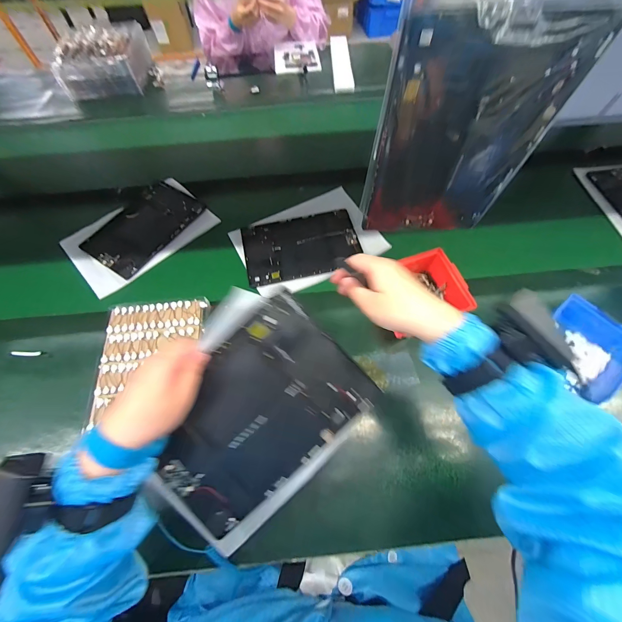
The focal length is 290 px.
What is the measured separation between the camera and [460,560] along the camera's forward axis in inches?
20.82

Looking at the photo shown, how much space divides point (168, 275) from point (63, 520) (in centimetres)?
41.5

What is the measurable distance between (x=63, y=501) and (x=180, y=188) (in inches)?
25.19

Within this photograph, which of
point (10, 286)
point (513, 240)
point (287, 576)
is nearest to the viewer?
point (287, 576)

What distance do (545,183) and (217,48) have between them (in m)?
1.169

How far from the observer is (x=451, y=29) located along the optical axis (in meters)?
0.211

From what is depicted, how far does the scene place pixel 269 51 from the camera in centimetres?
106.7

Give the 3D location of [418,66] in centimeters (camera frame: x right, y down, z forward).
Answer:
(8.6, -19.6, 23.6)

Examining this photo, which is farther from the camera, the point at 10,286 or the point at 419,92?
the point at 10,286

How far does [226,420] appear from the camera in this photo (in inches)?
12.80

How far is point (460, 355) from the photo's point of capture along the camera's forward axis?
9.96 inches

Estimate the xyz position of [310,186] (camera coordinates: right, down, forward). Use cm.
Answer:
(-0.2, -29.2, 68.4)

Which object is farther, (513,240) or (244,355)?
(513,240)

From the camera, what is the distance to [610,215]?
24.63 inches

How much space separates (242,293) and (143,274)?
0.407 meters

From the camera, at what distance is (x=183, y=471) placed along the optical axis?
316 mm

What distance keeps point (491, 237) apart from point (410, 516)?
2.043ft

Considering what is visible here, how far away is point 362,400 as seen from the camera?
11.92 inches

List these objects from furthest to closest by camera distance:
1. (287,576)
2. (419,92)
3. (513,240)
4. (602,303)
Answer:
(513,240)
(602,303)
(287,576)
(419,92)

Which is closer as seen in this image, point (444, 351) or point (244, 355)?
point (444, 351)

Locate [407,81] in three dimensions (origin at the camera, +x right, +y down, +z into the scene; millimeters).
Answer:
(81, -192, 245)

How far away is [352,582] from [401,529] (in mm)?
97

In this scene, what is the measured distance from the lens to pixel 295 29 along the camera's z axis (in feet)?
3.372
